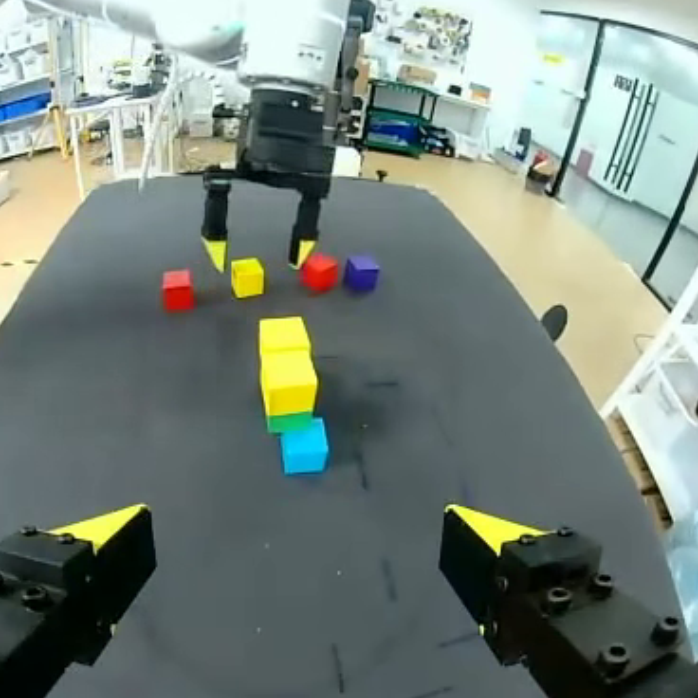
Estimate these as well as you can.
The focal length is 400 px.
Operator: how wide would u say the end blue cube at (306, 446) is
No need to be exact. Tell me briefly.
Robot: Somewhere near 32mm.
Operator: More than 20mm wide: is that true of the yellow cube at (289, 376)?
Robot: Yes.
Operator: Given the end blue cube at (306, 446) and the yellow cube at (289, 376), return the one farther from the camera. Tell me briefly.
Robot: I think the end blue cube.
